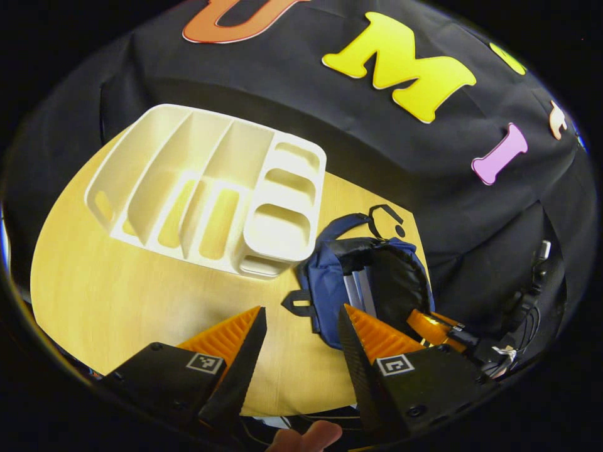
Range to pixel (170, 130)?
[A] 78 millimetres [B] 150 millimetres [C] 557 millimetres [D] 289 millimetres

D

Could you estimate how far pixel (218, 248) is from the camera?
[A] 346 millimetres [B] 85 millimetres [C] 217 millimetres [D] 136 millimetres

A

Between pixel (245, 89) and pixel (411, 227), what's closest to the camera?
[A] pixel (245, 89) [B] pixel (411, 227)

A

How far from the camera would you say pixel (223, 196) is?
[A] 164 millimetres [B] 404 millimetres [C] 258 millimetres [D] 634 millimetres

B

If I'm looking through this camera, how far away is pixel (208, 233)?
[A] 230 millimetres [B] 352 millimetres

B

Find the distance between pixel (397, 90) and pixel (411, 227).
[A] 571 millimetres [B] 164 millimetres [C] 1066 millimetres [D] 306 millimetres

A

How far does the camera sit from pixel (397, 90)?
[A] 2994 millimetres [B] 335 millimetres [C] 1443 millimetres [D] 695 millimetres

B

